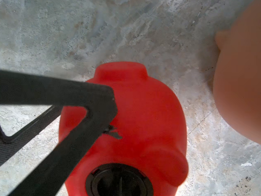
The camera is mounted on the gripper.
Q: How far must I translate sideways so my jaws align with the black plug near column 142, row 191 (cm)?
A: 1.5 right
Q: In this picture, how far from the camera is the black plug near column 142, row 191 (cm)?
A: 8.4
